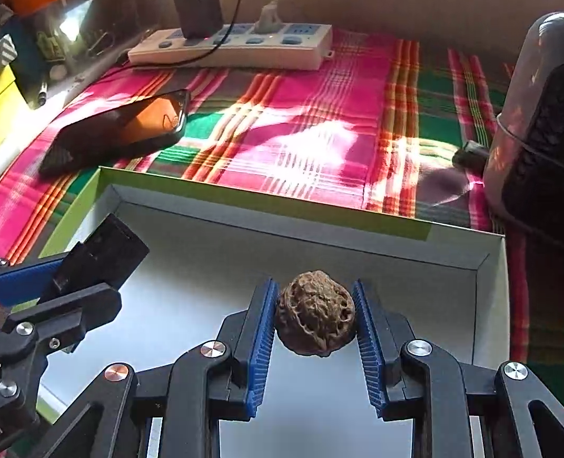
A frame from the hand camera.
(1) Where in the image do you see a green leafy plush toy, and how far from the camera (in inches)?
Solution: The camera can't see the green leafy plush toy from here.
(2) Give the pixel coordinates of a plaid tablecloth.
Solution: (315, 137)
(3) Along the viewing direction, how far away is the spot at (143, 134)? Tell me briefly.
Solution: Close to 9.7 in.
